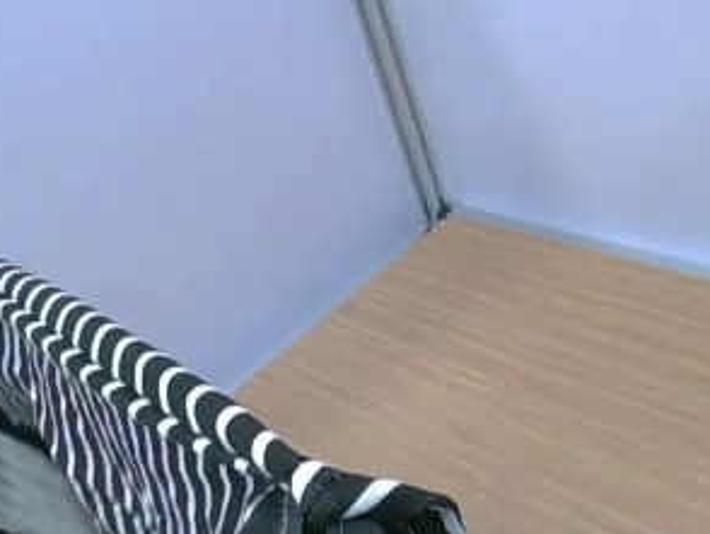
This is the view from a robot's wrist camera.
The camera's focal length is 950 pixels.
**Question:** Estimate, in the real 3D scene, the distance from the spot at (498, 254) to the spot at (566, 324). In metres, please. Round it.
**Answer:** Somewhere around 0.15 m.

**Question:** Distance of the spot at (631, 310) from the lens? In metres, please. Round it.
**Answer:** It's 0.88 m away.

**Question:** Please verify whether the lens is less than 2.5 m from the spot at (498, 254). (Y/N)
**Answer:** Y

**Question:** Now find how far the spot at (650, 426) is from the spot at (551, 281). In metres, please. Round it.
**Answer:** 0.23 m

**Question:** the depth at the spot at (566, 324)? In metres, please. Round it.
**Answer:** That's 0.90 m.

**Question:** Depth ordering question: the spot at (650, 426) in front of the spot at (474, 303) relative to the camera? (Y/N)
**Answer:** Y

